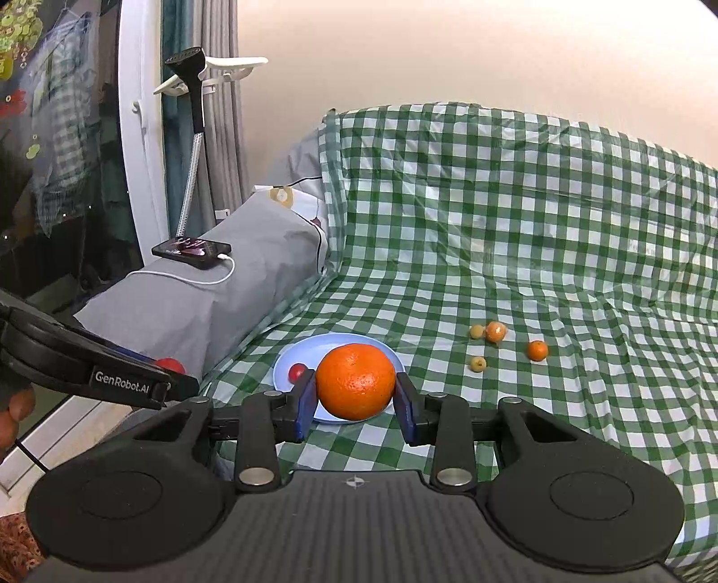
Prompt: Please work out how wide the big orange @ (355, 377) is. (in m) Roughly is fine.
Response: Roughly 0.03 m

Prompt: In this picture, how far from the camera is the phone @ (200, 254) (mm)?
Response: Roughly 513 mm

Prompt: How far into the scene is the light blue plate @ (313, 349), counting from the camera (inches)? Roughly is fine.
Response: Roughly 22 in

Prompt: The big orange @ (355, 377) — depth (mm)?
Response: Roughly 125 mm

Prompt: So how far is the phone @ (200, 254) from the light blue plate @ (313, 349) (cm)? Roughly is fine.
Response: Roughly 25 cm

